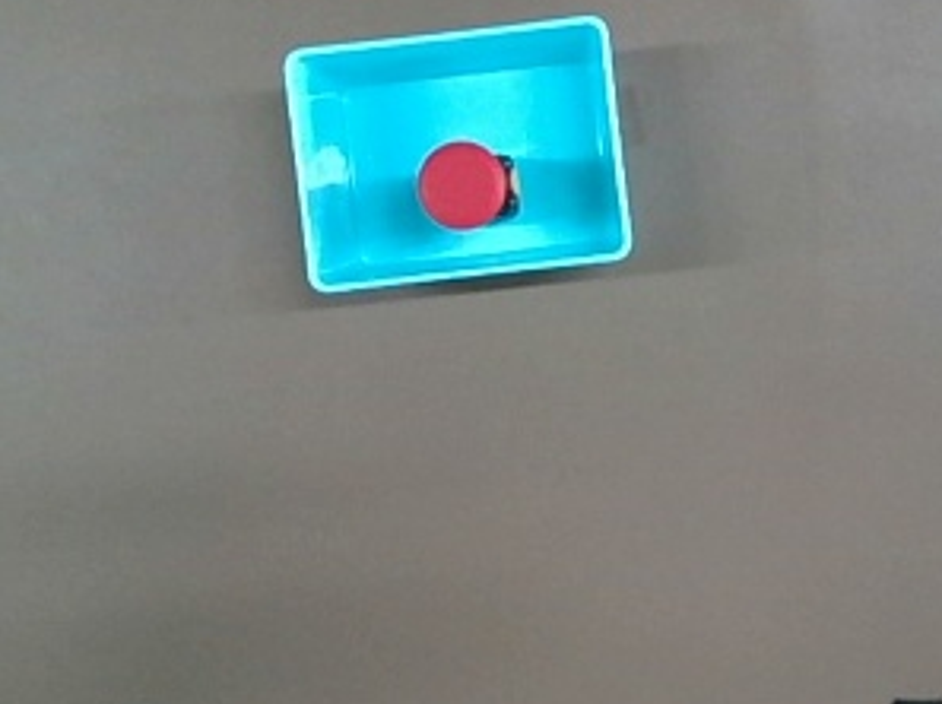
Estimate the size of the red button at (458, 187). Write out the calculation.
Physical span ≈ 4.0 cm
Edges: (420, 187), (512, 187)
Apparent span = 512 − 420 = 92 px
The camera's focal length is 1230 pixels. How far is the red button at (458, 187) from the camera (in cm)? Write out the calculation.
Distance = focal length × physical span / apparent span = 1230 × 4.0 / 92 = 53.5 cm
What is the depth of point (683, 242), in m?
0.615
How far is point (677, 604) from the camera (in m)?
0.623
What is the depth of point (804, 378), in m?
0.618
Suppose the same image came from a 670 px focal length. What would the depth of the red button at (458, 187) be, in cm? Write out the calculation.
Distance = focal length × physical span / apparent span = 670 × 4.0 / 92 = 29.1 cm
